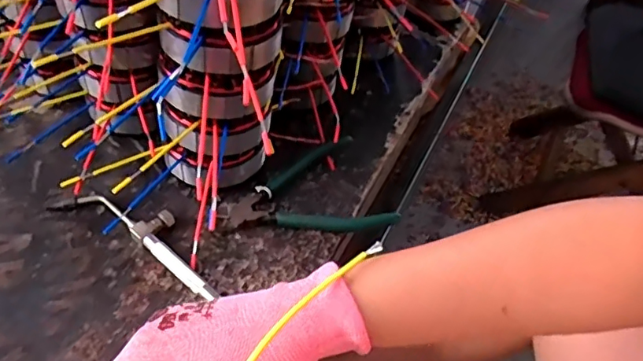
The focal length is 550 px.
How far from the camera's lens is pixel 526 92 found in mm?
1496

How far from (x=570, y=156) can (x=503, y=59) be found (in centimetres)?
36.3

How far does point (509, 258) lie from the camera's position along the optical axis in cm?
28.0

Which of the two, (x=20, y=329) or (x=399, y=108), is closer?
(x=20, y=329)

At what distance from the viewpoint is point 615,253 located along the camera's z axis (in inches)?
10.69

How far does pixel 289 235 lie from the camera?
441 millimetres

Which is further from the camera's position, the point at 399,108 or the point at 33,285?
the point at 399,108

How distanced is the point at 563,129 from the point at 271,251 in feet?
3.753

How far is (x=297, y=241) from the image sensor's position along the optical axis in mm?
435

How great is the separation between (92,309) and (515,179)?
1.087 meters

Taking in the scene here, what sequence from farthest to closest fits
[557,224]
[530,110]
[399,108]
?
1. [530,110]
2. [399,108]
3. [557,224]

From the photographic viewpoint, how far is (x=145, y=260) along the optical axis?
0.410 meters

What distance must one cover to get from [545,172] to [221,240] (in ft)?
3.482

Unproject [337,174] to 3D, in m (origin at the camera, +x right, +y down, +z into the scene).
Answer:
(0.014, -0.006, 0.494)

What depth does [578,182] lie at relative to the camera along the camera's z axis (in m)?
1.026

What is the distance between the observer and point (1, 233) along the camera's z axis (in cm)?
41.1

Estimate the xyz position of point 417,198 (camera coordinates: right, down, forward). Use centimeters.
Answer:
(21.4, 4.1, 122.6)

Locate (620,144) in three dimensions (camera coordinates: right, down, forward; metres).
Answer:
(0.572, -0.069, 1.069)

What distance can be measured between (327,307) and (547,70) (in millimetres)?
1448

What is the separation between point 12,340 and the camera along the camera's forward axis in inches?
13.98

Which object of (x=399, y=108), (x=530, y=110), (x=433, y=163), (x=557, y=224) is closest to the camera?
(x=557, y=224)

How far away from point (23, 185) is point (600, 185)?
3.085 feet
